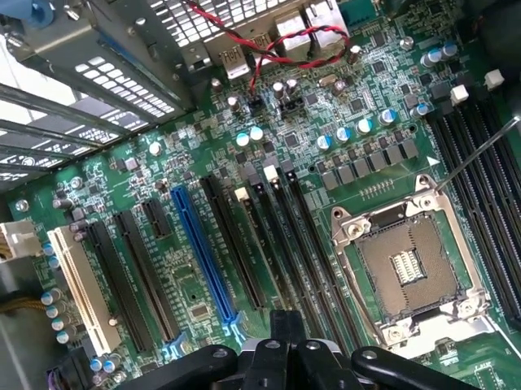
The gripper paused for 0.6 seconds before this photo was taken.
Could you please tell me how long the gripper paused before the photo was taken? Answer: 0.6 seconds
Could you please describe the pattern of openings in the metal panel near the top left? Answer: Rows of small slots
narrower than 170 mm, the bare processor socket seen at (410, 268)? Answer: Yep.
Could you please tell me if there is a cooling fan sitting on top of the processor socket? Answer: No, there isn't.
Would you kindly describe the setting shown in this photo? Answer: It is the inside of an open computer case with a green motherboard.
